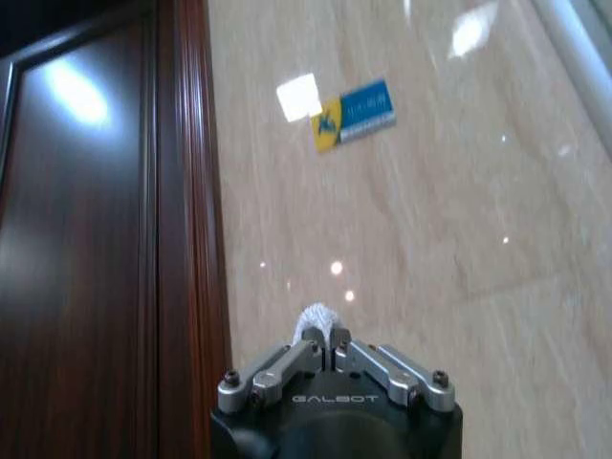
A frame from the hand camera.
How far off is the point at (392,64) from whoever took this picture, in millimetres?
It's about 462 mm away.

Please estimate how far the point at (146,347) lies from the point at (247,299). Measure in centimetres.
The distance is about 26.5 cm.

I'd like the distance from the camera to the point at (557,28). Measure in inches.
Looks like 16.2 in.

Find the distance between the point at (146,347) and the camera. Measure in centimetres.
Its depth is about 55.4 cm.

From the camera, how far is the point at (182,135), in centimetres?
That's 50.8 cm.

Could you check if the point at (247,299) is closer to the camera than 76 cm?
yes

